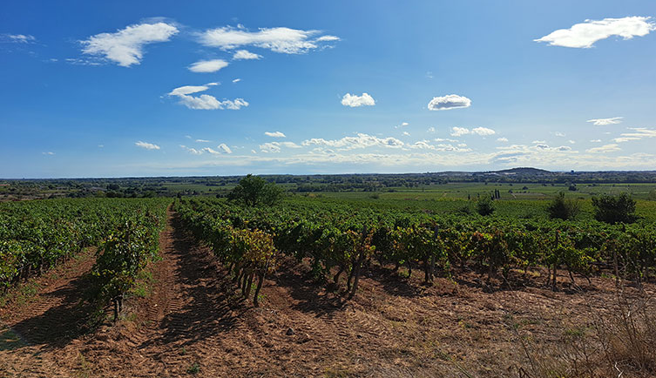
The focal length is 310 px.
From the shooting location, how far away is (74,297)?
501 inches

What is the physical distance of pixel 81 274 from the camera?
16.4 metres

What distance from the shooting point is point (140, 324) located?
1012 centimetres

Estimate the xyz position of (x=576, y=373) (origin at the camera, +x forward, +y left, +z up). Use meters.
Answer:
(3.66, -2.88, -2.14)

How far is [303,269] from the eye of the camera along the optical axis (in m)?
17.0

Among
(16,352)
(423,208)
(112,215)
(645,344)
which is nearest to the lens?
(645,344)

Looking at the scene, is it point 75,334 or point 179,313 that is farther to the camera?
point 179,313

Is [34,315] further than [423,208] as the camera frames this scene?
No

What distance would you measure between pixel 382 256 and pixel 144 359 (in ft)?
41.1

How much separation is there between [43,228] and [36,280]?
206 inches

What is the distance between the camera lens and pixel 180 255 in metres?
22.1

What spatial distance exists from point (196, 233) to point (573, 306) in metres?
24.6

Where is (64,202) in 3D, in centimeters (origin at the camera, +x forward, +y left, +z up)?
(6691, 5605, -299)

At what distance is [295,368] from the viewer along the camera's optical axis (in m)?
7.70

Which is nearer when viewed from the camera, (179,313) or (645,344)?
(645,344)

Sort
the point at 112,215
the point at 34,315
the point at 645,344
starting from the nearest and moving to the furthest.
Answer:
the point at 645,344 → the point at 34,315 → the point at 112,215

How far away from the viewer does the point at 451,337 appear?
9226mm

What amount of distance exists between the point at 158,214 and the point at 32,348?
3563cm

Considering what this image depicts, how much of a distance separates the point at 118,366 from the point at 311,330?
5095mm

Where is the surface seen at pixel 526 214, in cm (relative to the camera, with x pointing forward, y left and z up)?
(6399, -4046, -533)

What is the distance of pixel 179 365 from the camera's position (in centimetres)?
792

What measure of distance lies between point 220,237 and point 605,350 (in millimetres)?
15797

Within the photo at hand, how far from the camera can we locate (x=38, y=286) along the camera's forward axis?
13.9 meters
